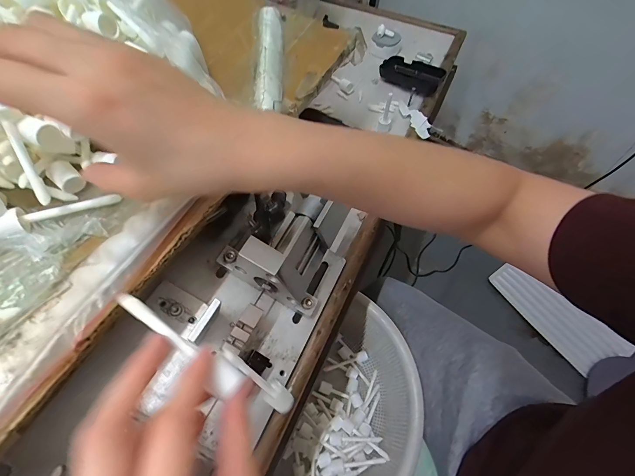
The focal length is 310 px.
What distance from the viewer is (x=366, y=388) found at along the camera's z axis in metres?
0.559

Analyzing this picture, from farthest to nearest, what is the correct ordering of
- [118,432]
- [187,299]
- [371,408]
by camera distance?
[371,408] → [187,299] → [118,432]

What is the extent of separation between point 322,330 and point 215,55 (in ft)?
1.069

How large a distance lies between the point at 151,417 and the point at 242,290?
186 mm

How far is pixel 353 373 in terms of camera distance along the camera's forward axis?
0.569 meters

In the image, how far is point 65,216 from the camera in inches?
9.36

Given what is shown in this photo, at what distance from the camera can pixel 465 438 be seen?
383 mm

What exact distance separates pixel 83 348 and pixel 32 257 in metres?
0.077

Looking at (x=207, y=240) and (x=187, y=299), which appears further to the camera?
(x=207, y=240)

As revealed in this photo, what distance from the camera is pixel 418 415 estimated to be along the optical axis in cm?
45.3

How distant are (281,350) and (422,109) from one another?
17.61 inches

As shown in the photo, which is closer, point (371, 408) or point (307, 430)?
point (307, 430)

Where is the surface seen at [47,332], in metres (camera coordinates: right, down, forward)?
(-0.161, 0.056, 0.186)

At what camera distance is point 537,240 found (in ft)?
0.738

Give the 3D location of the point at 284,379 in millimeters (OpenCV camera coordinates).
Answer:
(-32, 135, 297)

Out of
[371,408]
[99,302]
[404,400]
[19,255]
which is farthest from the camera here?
[371,408]

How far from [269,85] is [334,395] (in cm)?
49.4

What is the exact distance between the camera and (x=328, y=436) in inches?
19.39

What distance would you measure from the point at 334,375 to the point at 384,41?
0.639m

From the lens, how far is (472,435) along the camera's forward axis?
383mm

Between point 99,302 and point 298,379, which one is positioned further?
point 298,379

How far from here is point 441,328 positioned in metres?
0.494

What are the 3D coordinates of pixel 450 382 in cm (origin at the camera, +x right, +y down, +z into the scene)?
(18.3, 19.9, 43.1)
